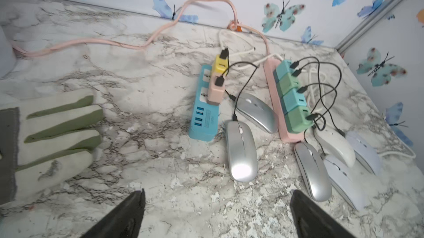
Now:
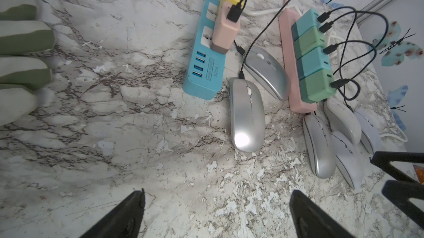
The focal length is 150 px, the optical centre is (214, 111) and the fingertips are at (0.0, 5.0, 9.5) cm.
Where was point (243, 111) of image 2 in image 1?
[236, 148]
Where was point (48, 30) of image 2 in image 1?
[100, 109]
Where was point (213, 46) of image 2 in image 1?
[208, 102]
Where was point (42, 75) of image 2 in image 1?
[96, 139]
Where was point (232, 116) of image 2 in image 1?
[229, 152]
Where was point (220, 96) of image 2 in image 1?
[218, 136]
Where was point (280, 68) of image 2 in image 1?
[267, 107]
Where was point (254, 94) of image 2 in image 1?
[246, 132]
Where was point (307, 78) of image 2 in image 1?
[289, 113]
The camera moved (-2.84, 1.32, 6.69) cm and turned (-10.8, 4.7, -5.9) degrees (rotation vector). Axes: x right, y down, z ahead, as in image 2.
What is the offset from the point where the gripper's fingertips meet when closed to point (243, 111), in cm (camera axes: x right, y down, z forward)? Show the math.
In image 1: (236, 148)
Lens distortion: small
Corrected for the turn = (236, 148) rotated by (10.8, -4.7, 5.9) degrees = (221, 120)
Shift in x = 221 - 243 = -22 px
Pixels from centre = 221 - 214 = 7 px
Depth = (focal length * move right - pixels from centre * move ahead) / shift = (150 * (-2.84) - 7 * 6.69) / (-22) = (-426 - 46.83) / (-22) = -472.83 / (-22) = 21.5 cm
Right of the camera = (x - centre x) * depth / focal length = (243 - 214) * 21.5 / 150 = 4.2 cm
Down from the camera = (y - centre y) * depth / focal length = (111 - 111) * 21.5 / 150 = 0.0 cm
Offset = (right, down, depth) - fingertips = (4.2, 0.0, 21.5) - (0.0, 5.0, 9.5) = (4.2, -5.0, 12.0) cm
Between the fingers? no
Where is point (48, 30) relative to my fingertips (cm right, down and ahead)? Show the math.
In image 1: (100, 109)
Lens distortion: small, but non-square pixels can throw off triangulation
Depth by eye ≈ 16.4 cm
Right of the camera ≈ -18.2 cm
Down from the camera ≈ -8.4 cm
Offset = (right, down, depth) - fingertips = (-18.2, -8.4, 16.4) - (0.0, 5.0, 9.5) = (-18.2, -13.4, 6.9) cm
Between the fingers? no
